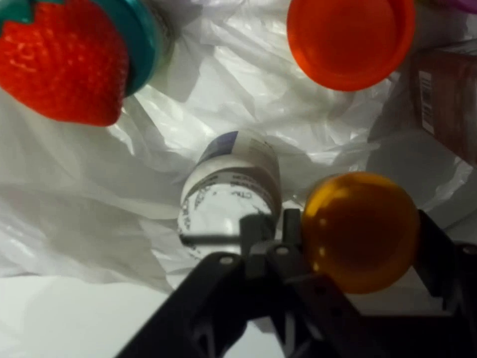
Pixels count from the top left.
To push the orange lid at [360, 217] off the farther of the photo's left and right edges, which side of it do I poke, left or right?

right

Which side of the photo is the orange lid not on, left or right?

left

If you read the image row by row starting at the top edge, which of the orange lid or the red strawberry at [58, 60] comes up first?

the red strawberry

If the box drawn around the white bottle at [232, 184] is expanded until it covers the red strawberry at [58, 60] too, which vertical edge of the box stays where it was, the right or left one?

right

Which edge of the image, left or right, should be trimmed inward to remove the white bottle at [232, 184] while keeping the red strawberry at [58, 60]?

right

